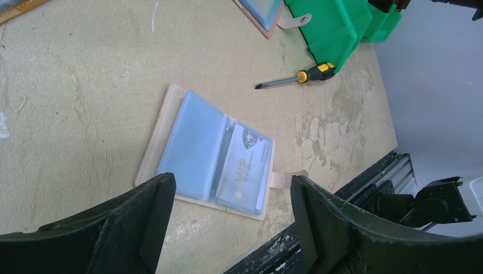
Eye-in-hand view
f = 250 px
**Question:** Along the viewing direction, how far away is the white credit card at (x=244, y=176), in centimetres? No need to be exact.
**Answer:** Approximately 28 cm.

